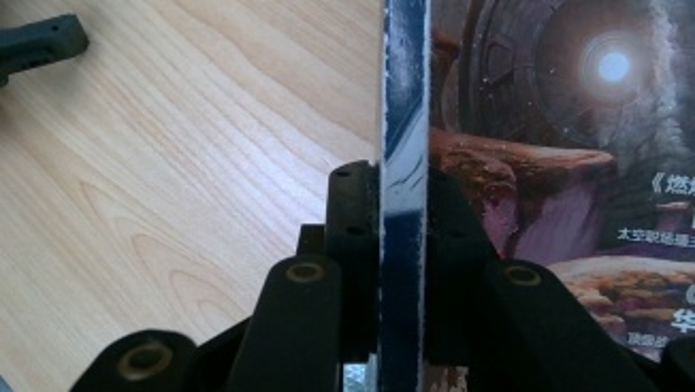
Along the camera's viewing axis, the magazine at pixel (580, 92) is 16.2 centimeters out.
Given the point at (546, 292) and the point at (205, 329), the farther one from the lens is the point at (205, 329).
From where the picture was taken, the point at (150, 278) is about 24.1 centimeters away.
Relative to the camera, the point at (227, 60) sits at a depth of 21.7 centimeters.
In this image, the depth of the point at (131, 288) is roughly 24.6 centimeters.
In camera coordinates, the point at (623, 250) has a depth of 16.2 centimeters.
distance from the point at (227, 60) to the magazine at pixel (580, 92) is roughly 15.2 centimeters
The camera is separated from the point at (192, 30) by 22.3 centimeters.
